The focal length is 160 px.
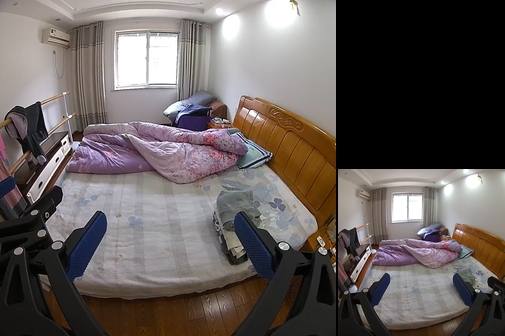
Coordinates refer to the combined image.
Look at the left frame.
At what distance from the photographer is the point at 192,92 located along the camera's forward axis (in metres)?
3.105

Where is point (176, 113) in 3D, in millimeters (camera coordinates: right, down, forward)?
(153, -945, 2683)

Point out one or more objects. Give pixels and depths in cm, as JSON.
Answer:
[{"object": "fuzzy striped bed", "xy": [143, 222], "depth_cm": 91.3}, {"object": "rumpled purple quilt", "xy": [159, 150], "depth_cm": 133.9}]

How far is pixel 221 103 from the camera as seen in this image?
8.568 ft

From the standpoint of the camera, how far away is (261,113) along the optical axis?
1.599 metres

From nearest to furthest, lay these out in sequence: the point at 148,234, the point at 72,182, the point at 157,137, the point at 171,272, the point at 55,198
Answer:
the point at 55,198 → the point at 171,272 → the point at 148,234 → the point at 72,182 → the point at 157,137

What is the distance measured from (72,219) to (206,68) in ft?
11.464

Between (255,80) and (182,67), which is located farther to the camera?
(182,67)

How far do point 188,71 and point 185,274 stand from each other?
10.877ft

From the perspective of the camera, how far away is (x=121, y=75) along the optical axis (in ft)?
9.362

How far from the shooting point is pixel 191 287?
0.638 metres

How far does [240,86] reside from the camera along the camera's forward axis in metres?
2.008

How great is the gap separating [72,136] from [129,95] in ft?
4.814

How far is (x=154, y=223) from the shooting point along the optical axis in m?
0.914

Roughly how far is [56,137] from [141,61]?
2.188 m

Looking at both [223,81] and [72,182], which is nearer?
[72,182]

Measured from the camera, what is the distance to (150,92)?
306.3 centimetres

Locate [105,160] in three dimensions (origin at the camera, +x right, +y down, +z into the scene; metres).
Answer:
(-0.532, -0.063, 1.294)
